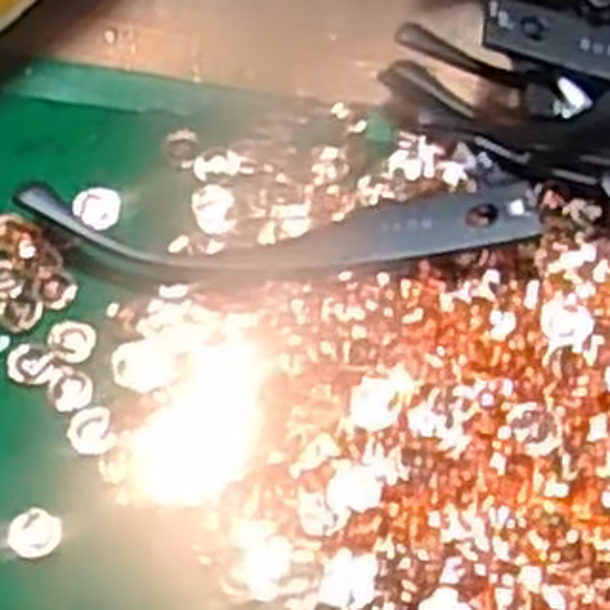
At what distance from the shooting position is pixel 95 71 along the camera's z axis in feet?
1.30

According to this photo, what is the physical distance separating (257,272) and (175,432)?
0.05 meters

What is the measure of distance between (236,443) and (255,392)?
15 mm

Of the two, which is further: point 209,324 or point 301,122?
point 301,122

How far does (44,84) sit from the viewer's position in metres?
0.39

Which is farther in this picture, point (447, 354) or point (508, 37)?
point (508, 37)

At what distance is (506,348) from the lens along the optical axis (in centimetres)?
33.9

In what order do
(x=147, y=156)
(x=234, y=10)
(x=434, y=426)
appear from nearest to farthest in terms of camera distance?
(x=434, y=426) < (x=147, y=156) < (x=234, y=10)

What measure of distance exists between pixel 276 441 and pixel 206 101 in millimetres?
118

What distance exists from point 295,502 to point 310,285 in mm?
62

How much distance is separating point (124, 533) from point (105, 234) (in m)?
0.09

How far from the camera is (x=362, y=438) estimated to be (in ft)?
1.06

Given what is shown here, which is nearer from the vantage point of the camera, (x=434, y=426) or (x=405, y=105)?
(x=434, y=426)

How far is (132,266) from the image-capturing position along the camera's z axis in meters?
0.36

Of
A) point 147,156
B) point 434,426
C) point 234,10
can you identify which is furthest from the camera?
point 234,10

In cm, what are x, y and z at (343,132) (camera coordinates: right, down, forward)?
(1.1, -5.0, 38.3)

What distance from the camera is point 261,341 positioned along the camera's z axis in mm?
341

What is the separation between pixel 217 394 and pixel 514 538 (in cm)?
8.2

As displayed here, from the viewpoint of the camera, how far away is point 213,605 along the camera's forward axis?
308mm

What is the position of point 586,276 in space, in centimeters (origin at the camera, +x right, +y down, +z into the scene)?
(7.4, -0.8, 35.6)

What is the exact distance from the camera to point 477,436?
322 mm

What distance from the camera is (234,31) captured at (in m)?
0.41

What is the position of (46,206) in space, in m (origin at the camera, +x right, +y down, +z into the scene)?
(-0.070, -0.027, 0.355)
